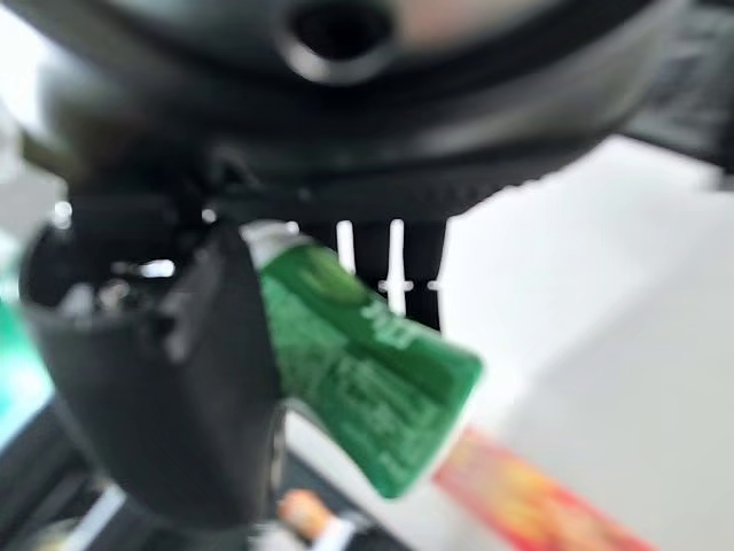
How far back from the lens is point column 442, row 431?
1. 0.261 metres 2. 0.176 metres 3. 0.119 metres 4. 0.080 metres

4

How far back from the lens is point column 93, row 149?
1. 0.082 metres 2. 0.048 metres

2

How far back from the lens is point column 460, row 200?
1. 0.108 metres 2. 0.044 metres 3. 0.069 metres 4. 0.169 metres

3

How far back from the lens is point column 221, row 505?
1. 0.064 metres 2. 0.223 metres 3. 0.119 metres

1

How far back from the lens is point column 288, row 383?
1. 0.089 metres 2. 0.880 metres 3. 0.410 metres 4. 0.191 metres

1

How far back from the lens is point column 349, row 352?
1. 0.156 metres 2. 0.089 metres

2

